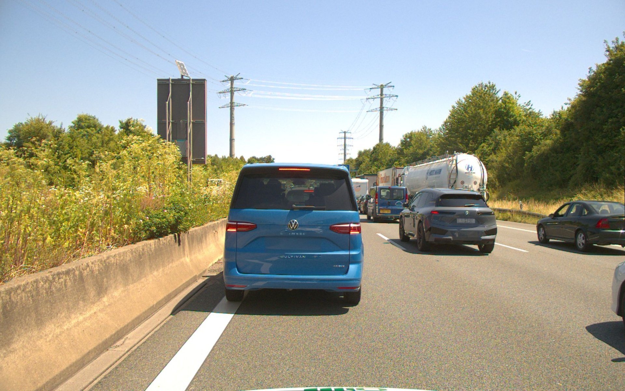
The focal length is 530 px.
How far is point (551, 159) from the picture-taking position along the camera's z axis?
42.4 meters

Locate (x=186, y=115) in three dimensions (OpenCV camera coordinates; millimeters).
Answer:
(-3377, -1868, 13503)

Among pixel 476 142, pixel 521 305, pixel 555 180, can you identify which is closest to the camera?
pixel 521 305

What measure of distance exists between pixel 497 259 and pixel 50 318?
34.1 feet

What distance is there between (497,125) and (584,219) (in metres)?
54.6

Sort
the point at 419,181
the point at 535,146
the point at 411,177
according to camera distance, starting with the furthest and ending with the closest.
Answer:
the point at 535,146
the point at 411,177
the point at 419,181

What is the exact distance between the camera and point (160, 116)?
1347 centimetres

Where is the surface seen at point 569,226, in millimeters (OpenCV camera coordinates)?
(7674, 1007, 16004)

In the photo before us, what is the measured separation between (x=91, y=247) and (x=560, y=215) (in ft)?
49.1

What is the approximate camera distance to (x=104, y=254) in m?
5.90

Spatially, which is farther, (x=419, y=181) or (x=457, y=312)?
(x=419, y=181)

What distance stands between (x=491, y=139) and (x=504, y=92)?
7.88 m

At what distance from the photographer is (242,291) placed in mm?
6797

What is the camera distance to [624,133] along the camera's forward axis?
3449 cm

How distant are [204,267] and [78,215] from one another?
3871mm

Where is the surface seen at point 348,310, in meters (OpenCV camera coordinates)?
(0.38, 1.42, 6.61)

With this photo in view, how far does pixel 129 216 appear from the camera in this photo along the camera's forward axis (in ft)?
22.8

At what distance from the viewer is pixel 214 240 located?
11743 millimetres

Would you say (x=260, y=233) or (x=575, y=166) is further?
(x=575, y=166)

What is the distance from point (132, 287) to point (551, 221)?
14.6 m

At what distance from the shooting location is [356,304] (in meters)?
6.89

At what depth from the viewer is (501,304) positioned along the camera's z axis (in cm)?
743

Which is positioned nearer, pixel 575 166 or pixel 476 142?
pixel 575 166
